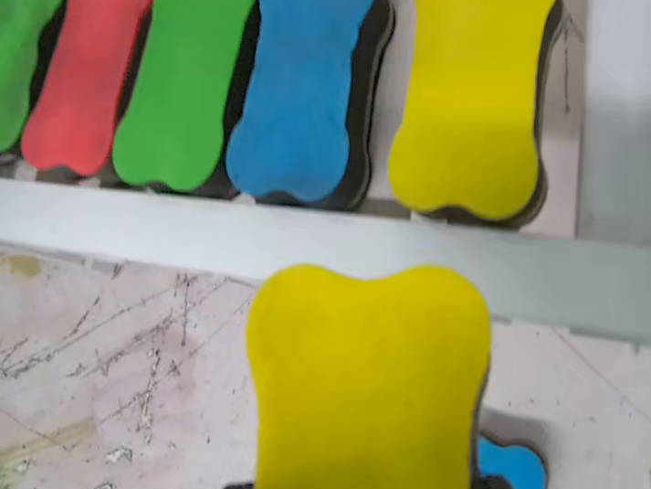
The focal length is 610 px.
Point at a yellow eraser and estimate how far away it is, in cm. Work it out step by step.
Location: (466, 156)
Opposite edges: (410, 76), (539, 88)
Size in pixels = sqrt((539 - 410)**2 + (88 - 76)**2) = 130 px
Actual size ~ 3.3 cm
Distance from the camera = focal length * actual size / size in pixels = 610 * 3.3 / 130 = 15.5 cm
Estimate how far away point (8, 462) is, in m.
0.351
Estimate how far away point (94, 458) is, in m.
0.334
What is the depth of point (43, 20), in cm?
21.8
